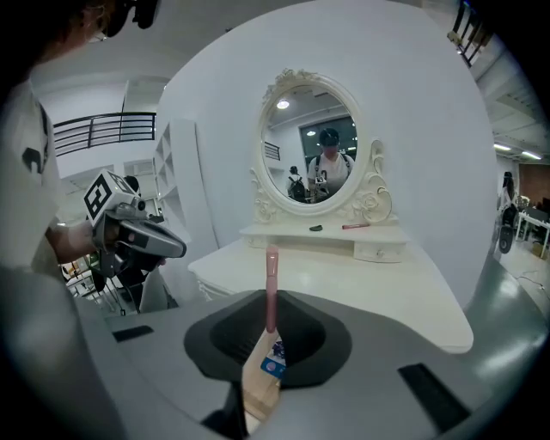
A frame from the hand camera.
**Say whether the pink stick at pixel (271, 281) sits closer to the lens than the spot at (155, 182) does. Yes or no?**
yes

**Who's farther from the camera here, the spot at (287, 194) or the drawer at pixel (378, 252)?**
spot at (287, 194)

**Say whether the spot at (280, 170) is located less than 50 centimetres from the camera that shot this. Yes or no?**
no

